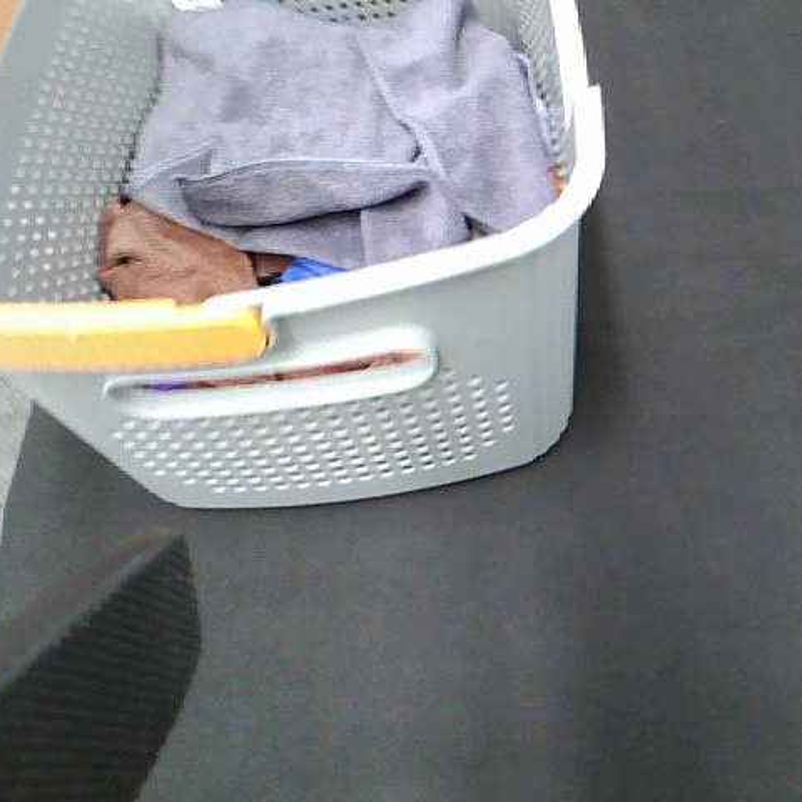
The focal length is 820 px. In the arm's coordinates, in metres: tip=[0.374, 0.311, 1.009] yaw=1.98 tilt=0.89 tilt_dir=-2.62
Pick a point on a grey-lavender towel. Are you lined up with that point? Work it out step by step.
Grey-lavender towel: at (346, 132)
Where the gripper would land if lowered vertically: (582, 756)
Error right in the picture ≈ -0.126 m
Error up in the picture ≈ 0.332 m
Picture right, in the arm's axes = (cos(yaw), sin(yaw)) = (cos(1.98), sin(1.98)) = (-0.398, 0.917)
Picture up, in the arm's axes = (-sin(yaw), cos(yaw)) = (-0.917, -0.398)
Move = error right * picture right + error up * picture up = -0.126 * (-0.398, 0.917) + 0.332 * (-0.917, -0.398) = (-0.254, -0.248) m
New position = tip + move = (0.374, 0.311) + (-0.254, -0.248) = (0.120, 0.063) m
Length of the move = sqrt((-0.254)^2 + (-0.248)^2) = 0.355 m
Lined up (within 0.02 m)? 0.355 >= 0.02, so no
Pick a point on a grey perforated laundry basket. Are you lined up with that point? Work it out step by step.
Grey perforated laundry basket: at (388, 416)
Where the gripper would land if lowered vertically: (582, 756)
Error right in the picture ≈ -0.075 m
Error up in the picture ≈ 0.122 m
Picture right, in the arm's axes = (cos(yaw), sin(yaw)) = (cos(1.98), sin(1.98)) = (-0.398, 0.917)
Picture up, in the arm's axes = (-sin(yaw), cos(yaw)) = (-0.917, -0.398)
Move = error right * picture right + error up * picture up = -0.075 * (-0.398, 0.917) + 0.122 * (-0.917, -0.398) = (-0.082, -0.117) m
New position = tip + move = (0.374, 0.311) + (-0.082, -0.117) = (0.292, 0.194) m
Length of the move = sqrt((-0.082)^2 + (-0.117)^2) = 0.143 m
Lined up (within 0.02 m)? 0.143 >= 0.02, so no
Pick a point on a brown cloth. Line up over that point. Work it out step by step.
Brown cloth: at (161, 261)
Where the gripper would land if lowered vertically: (582, 756)
Error right in the picture ≈ -0.215 m
Error up in the picture ≈ 0.235 m
Picture right, in the arm's axes = (cos(yaw), sin(yaw)) = (cos(1.98), sin(1.98)) = (-0.398, 0.917)
Picture up, in the arm's axes = (-sin(yaw), cos(yaw)) = (-0.917, -0.398)
Move = error right * picture right + error up * picture up = -0.215 * (-0.398, 0.917) + 0.235 * (-0.917, -0.398) = (-0.130, -0.291) m
New position = tip + move = (0.374, 0.311) + (-0.130, -0.291) = (0.244, 0.020) m
Length of the move = sqrt((-0.130)^2 + (-0.291)^2) = 0.319 m
Lined up before moving (within 0.02 m)? 0.319 >= 0.02, so no
